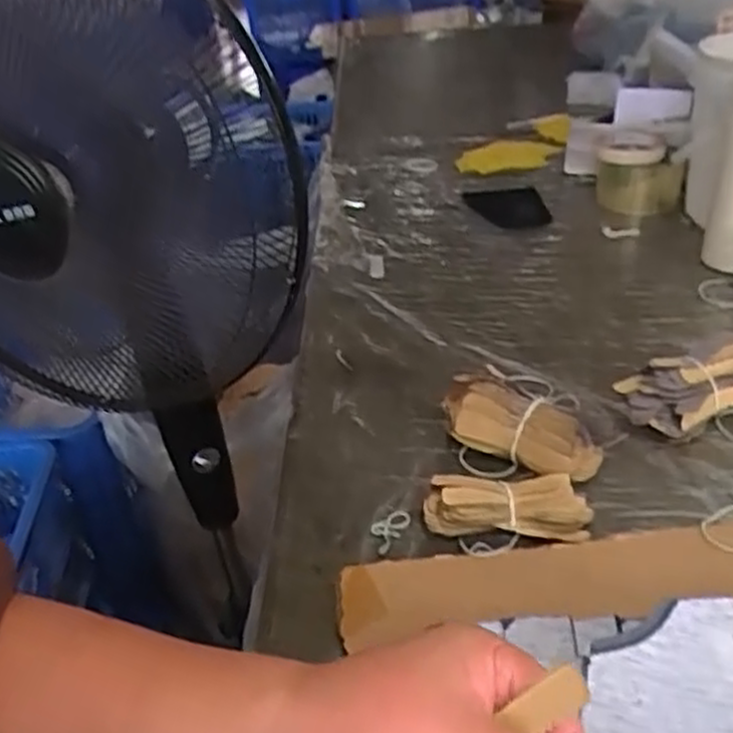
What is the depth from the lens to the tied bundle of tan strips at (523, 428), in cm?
58.8
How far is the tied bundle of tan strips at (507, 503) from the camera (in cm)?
53.4
